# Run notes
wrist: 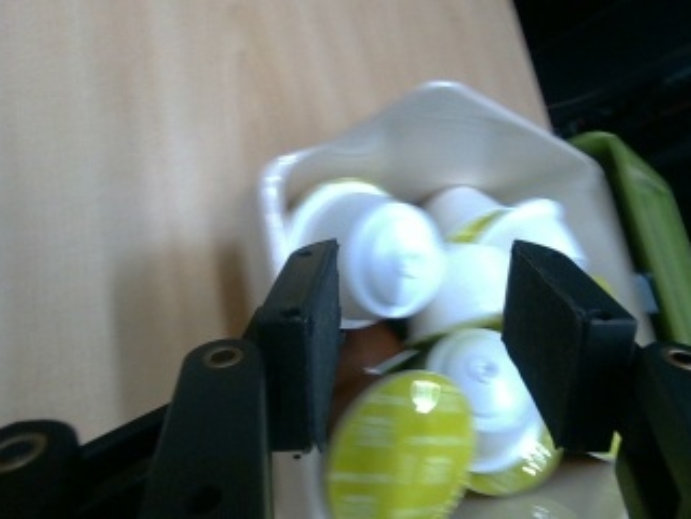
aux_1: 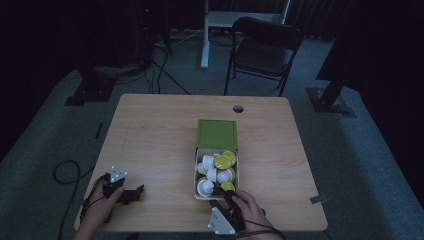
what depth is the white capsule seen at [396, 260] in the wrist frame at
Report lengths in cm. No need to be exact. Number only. 15
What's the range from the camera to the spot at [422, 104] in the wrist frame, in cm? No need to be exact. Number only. 15
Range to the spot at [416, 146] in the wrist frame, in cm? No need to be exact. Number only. 17
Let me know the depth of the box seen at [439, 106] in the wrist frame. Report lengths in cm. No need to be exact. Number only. 15
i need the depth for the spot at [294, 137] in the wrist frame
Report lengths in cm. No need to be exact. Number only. 25
